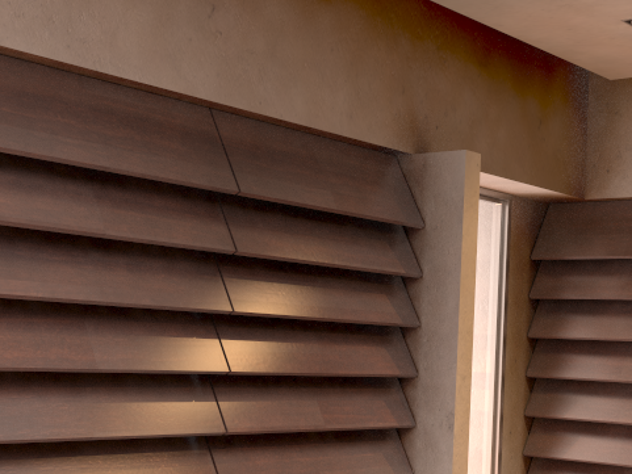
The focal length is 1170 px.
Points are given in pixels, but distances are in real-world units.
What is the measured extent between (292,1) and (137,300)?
1.25 metres

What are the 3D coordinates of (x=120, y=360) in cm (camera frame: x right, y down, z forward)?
(-56, 35, 337)

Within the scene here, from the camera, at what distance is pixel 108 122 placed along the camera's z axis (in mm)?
3449

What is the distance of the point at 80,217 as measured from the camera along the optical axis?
130 inches

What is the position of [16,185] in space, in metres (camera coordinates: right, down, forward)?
(-0.80, -0.14, 3.19)

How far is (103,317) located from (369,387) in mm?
1238

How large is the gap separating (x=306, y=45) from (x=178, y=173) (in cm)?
82

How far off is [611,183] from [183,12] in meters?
2.56

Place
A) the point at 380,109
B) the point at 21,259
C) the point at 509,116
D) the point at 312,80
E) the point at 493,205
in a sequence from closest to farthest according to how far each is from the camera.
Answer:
the point at 21,259, the point at 312,80, the point at 380,109, the point at 509,116, the point at 493,205

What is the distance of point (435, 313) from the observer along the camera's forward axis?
4373 millimetres

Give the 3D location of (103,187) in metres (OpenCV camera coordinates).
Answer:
(-0.61, -0.14, 3.43)

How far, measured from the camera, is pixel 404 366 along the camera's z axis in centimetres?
435

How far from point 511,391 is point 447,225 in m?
1.41

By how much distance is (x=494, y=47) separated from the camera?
4967mm

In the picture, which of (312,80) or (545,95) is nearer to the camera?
(312,80)

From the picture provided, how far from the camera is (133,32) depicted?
3.52 metres

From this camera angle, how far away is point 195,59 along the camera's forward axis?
3.70m

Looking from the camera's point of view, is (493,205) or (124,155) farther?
(493,205)

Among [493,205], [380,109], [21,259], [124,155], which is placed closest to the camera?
[21,259]

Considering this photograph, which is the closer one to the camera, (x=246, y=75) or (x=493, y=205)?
(x=246, y=75)

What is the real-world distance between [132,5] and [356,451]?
1748 mm

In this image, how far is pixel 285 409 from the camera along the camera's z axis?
12.8ft

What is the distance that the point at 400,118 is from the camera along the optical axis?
14.7 feet
